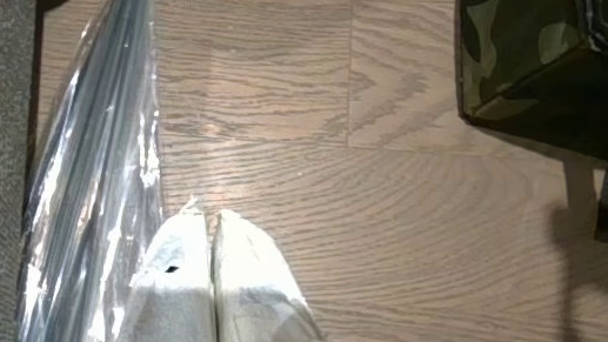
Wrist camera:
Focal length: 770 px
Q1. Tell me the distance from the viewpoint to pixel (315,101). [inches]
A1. Roughly 26.9 inches.

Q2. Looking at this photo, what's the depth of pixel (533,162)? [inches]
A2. Estimated at 28.1 inches.

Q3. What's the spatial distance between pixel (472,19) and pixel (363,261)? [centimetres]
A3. roughly 22.2 centimetres

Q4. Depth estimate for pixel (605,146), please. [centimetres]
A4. Its depth is about 69.6 centimetres.

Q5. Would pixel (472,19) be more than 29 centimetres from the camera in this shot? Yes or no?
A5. Yes.

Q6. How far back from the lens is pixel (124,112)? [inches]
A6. 24.7 inches or so.

